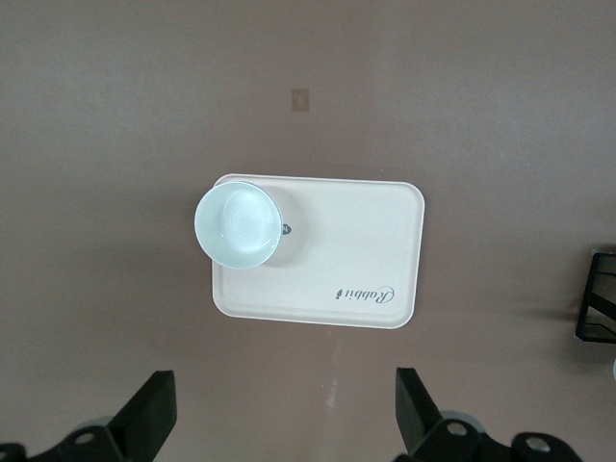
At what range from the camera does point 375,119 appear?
517 mm

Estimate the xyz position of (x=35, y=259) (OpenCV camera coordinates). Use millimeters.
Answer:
(-452, 40, 606)

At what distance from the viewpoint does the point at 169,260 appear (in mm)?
585

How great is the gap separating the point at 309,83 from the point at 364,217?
0.202 m

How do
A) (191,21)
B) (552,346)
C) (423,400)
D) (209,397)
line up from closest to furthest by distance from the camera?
(423,400) < (191,21) < (552,346) < (209,397)

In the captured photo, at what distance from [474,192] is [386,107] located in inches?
6.75

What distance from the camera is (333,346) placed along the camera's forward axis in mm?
590

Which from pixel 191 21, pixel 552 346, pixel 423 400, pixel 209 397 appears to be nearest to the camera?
pixel 423 400

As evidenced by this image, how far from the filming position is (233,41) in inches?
20.16

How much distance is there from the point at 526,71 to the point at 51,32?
663mm

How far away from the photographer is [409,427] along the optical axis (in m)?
0.128

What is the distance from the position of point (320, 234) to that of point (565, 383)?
0.442 m

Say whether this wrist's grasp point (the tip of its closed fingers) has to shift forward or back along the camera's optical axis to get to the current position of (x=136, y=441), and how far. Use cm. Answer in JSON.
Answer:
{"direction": "back", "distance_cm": 4.7}

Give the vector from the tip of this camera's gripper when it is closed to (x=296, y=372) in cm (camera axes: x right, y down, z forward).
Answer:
(-1.3, 16.0, 44.0)

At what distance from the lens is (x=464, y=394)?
587 millimetres

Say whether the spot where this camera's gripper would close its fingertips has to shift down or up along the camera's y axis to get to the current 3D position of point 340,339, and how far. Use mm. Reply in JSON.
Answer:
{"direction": "down", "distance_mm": 101}

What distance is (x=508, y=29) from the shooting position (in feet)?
1.573

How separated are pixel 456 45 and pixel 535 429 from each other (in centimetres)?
59.2

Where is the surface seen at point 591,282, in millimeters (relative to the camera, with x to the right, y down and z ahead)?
(403, 68, 532)

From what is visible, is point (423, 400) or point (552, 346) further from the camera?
point (552, 346)

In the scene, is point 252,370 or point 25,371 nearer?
point 252,370

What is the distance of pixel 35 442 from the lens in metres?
0.680

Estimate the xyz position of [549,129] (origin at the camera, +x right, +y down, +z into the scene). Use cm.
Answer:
(32.2, -14.3, 50.0)

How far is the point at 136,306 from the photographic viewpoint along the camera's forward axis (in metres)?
0.607

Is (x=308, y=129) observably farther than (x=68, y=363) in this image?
No

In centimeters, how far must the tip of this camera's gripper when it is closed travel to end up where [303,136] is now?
41.8

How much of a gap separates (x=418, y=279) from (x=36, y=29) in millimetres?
663
